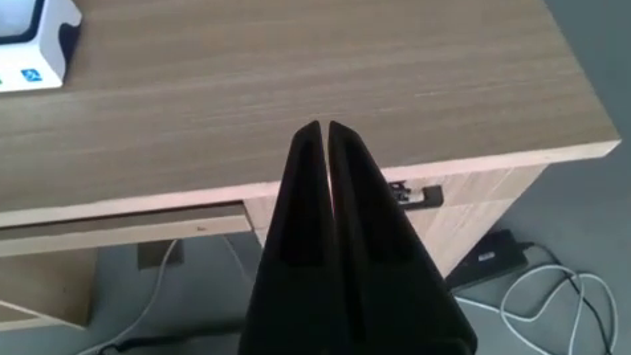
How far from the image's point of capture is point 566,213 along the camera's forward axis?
1.050 meters

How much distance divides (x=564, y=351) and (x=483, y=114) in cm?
76.7

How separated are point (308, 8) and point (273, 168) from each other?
0.679ft

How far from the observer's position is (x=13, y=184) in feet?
1.210

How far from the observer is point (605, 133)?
391 millimetres

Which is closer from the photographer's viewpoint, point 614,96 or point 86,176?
point 86,176

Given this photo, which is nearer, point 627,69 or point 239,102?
point 239,102

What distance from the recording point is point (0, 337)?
94.5 centimetres

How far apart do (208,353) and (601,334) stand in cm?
82.1

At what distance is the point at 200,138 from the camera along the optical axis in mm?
391

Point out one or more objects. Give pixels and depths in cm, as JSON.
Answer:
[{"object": "scanner", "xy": [9, 28], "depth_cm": 39.7}]

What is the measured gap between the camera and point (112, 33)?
1.508 feet

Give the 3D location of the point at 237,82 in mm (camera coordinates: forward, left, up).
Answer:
(422, 77, 94)

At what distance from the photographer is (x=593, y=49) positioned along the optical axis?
1267 millimetres

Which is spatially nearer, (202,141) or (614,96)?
(202,141)

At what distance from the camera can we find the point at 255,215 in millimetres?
452

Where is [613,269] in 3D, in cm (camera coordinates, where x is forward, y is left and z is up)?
(98.9, -64.5, -19.9)

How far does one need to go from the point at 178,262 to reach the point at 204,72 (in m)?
0.698
